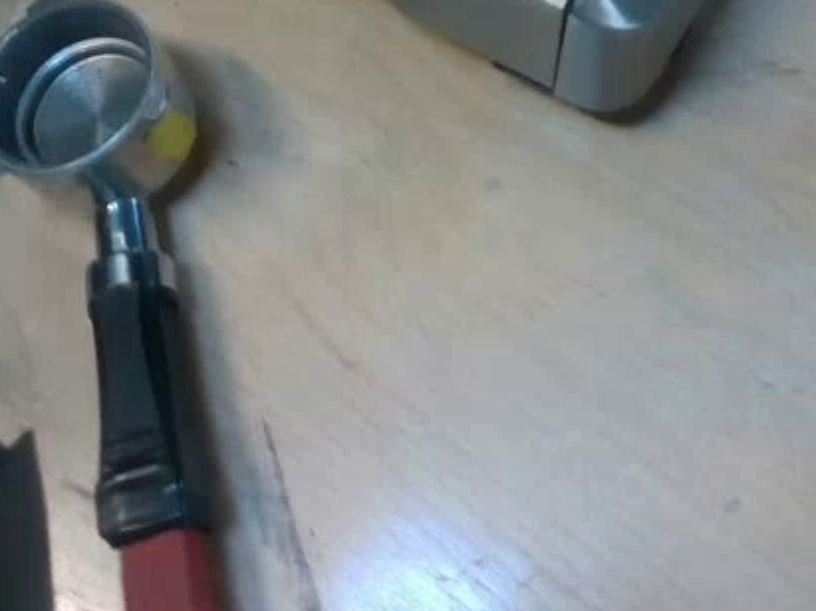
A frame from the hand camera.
I'd like to know the width of the dark handle at (153, 475).
About 0.028 m, judging by the image.
Quick question, how long is the dark handle at (153, 475)?
Somewhere around 0.070 m.
